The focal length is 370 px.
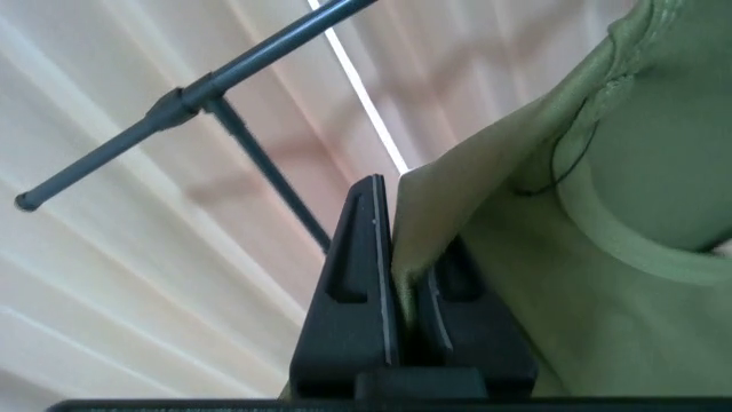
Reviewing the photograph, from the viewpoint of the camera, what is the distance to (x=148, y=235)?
803 millimetres

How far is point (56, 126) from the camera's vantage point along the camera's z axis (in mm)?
629

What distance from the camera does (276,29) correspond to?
585mm

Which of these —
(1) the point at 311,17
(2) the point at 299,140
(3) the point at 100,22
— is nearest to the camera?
(1) the point at 311,17

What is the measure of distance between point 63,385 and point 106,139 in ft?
2.810

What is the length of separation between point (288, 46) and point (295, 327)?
0.870m

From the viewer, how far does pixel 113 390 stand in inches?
44.49

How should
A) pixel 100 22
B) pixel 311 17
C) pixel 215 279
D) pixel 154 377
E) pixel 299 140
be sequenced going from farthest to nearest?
pixel 154 377 > pixel 215 279 > pixel 299 140 > pixel 100 22 > pixel 311 17

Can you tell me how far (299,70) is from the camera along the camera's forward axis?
0.634 meters

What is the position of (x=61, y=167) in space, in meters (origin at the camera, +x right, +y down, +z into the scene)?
(-0.541, -0.066, 0.677)

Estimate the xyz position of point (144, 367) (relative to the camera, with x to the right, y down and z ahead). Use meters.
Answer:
(-0.627, 0.478, 1.087)

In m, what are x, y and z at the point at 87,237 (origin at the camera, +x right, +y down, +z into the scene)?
(-0.567, 0.069, 0.778)

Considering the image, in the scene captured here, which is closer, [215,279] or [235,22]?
[235,22]

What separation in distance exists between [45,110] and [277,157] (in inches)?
14.81

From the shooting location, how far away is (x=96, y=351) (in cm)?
100.5

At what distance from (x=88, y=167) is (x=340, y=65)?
0.380 metres

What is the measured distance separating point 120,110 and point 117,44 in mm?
110

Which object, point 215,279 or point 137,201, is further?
point 215,279

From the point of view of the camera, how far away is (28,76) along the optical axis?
573 millimetres

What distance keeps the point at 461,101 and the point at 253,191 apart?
45.0cm

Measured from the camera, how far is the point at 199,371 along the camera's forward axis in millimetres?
1140

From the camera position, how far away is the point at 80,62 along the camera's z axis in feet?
1.873

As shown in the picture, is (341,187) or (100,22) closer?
(100,22)
